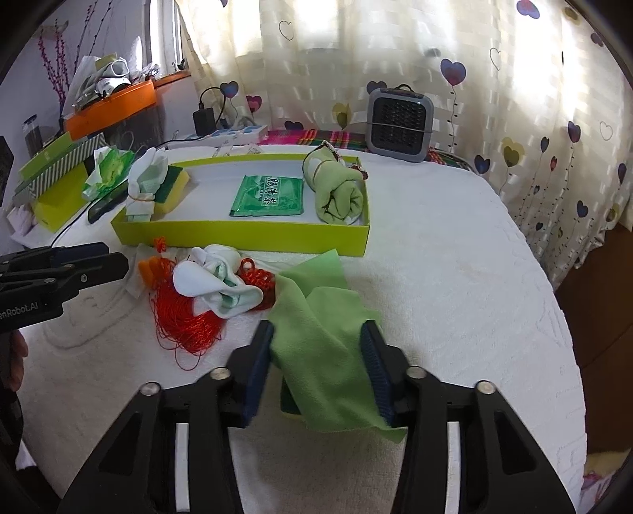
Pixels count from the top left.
Of the pair pixel x=341, y=467 and pixel x=362, y=205, the one farther out is pixel x=362, y=205.
Ranking pixel x=413, y=261 and pixel x=429, y=201 by depth, the farther comes out as pixel x=429, y=201.
A straight line from pixel x=278, y=257 to pixel x=341, y=467 would be 16.7 centimeters long.
Straight-line distance, pixel x=413, y=261 to pixel x=376, y=184: 14.3 centimeters.
The range from the camera to pixel x=278, y=257 is 20.8 centimeters.
The depth of pixel x=191, y=312 is 16.9 centimeters.
The straight-line distance between pixel x=191, y=312 and pixel x=362, y=205 is 17.4 centimeters.
